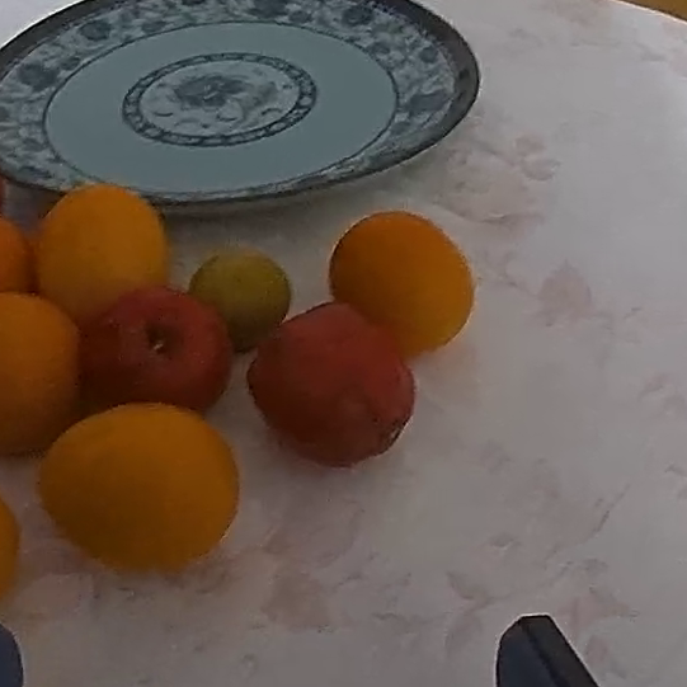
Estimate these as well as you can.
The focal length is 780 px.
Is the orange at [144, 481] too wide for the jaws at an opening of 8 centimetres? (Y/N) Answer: N.
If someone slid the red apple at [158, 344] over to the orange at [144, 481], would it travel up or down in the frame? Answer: Down.
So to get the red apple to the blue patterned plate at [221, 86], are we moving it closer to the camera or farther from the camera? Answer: Farther.
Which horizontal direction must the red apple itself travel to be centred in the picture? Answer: Right.
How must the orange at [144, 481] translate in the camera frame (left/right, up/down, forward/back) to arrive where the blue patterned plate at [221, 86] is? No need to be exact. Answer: Right 1 centimetre, up 13 centimetres, forward 12 centimetres.
